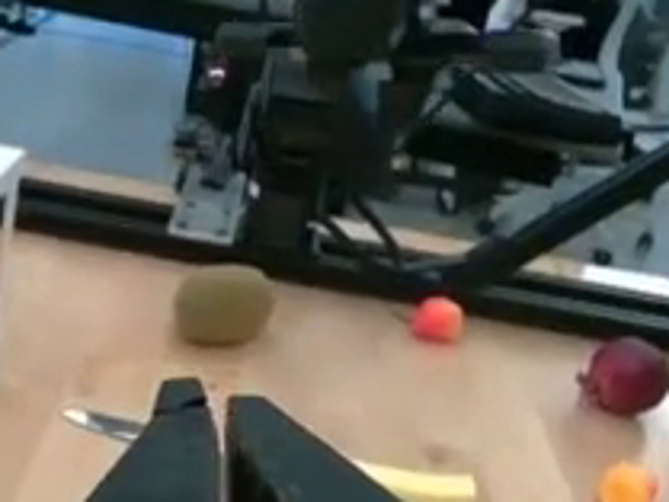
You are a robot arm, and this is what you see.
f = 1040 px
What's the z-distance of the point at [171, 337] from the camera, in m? About 0.666 m from the camera.
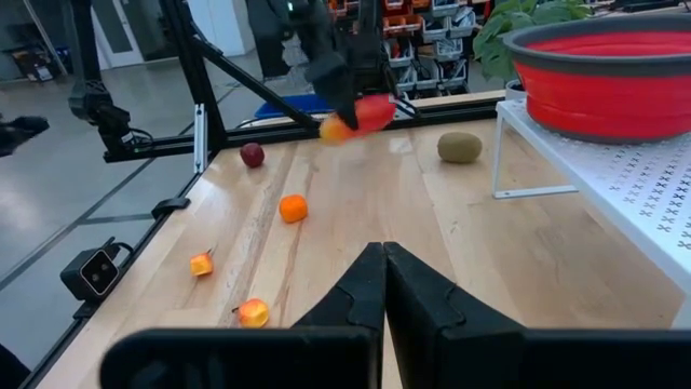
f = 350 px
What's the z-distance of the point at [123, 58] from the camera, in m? About 5.333 m from the camera.
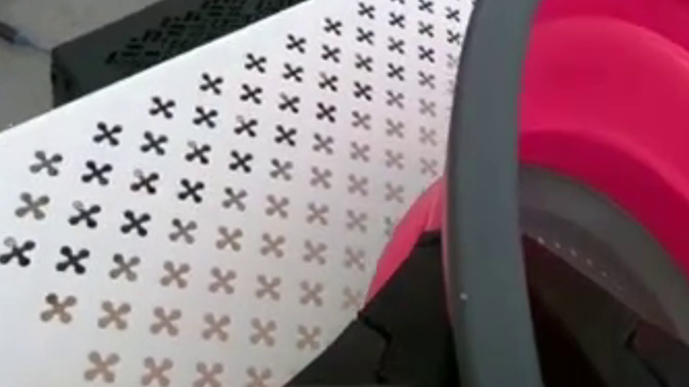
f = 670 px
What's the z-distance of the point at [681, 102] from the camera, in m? About 0.170 m from the camera.
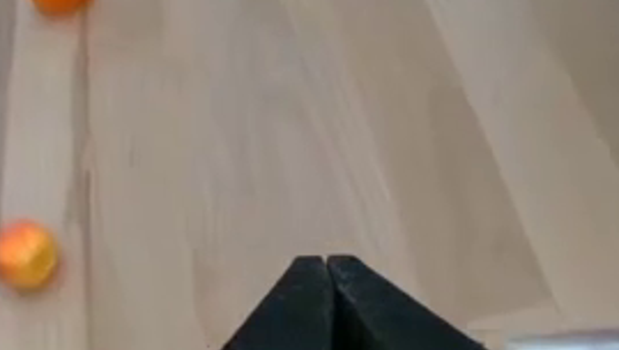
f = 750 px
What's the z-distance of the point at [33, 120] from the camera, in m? About 0.392 m from the camera.
